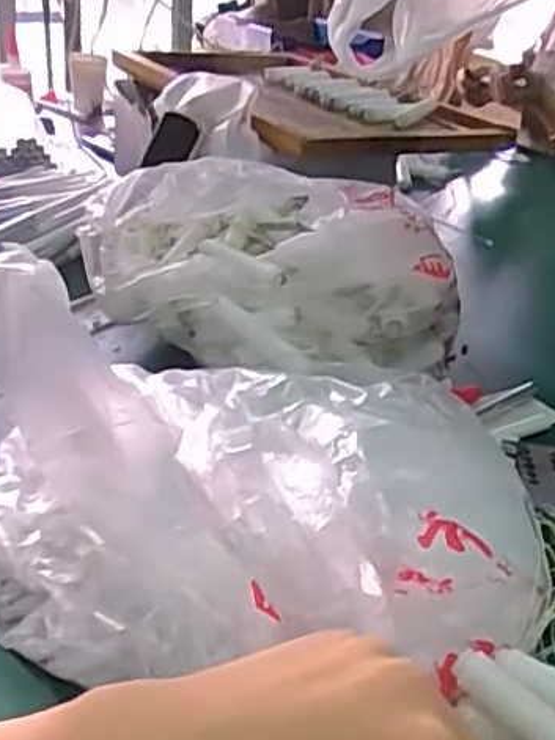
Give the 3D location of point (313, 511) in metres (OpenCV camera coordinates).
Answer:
(0.017, 0.066, 0.414)

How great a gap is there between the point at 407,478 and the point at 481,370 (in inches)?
17.07

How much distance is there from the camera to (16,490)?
536 millimetres

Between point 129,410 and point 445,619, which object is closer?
point 129,410

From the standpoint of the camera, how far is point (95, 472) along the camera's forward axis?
438 millimetres

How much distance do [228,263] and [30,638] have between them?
0.341 metres

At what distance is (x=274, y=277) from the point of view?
2.214ft

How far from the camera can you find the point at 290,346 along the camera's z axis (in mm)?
663

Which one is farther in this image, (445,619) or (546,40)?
(546,40)

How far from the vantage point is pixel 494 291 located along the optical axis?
1063 mm

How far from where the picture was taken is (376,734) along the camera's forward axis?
0.235m

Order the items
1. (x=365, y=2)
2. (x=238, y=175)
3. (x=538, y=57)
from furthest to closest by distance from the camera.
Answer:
(x=538, y=57)
(x=238, y=175)
(x=365, y=2)

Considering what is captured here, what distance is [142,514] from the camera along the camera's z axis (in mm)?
460

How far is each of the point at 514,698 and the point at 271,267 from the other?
14.51 inches

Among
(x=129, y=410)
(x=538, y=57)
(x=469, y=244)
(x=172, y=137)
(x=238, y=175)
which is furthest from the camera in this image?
(x=538, y=57)

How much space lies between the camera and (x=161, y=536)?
0.461m

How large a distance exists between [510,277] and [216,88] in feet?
1.380

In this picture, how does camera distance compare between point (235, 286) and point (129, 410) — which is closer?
point (129, 410)

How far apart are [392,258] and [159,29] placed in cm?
112.1

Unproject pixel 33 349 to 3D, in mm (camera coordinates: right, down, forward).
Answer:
(-106, -9, 385)

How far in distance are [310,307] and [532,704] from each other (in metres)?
0.345

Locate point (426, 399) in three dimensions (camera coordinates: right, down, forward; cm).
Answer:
(9.6, 1.9, 57.0)

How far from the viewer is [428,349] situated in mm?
734
